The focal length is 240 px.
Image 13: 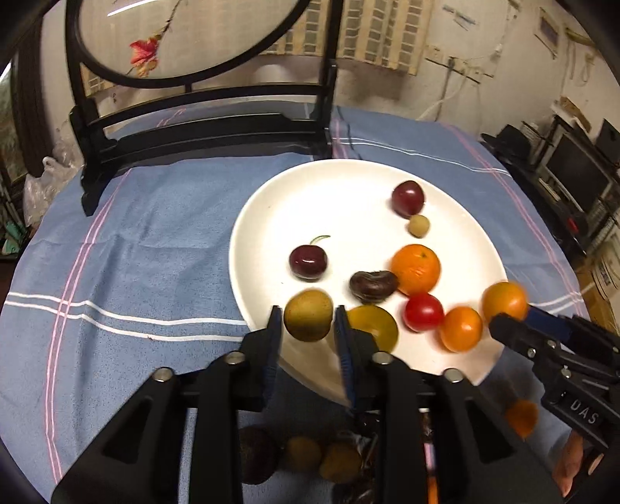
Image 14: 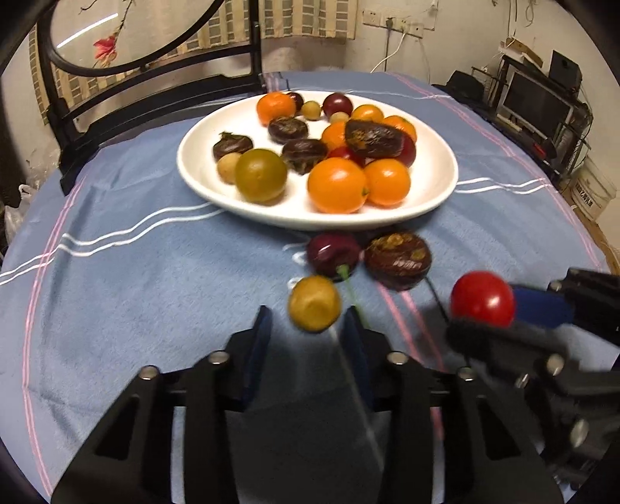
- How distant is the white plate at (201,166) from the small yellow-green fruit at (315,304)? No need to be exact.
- 15 centimeters
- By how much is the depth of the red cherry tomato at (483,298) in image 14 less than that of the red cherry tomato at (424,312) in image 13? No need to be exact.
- 8 centimeters
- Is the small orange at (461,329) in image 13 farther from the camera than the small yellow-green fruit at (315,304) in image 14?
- yep
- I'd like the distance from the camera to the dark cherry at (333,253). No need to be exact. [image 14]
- 12 centimeters
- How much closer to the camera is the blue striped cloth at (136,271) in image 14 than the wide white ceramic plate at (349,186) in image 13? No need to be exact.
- 12 centimeters
